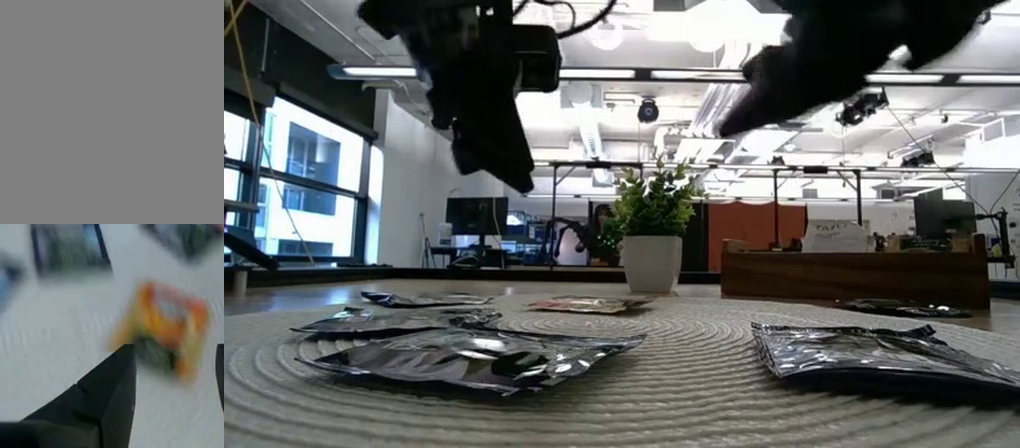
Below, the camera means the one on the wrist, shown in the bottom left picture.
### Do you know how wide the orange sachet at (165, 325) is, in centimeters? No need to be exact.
7 cm.

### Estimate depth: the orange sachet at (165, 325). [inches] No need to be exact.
10 in.

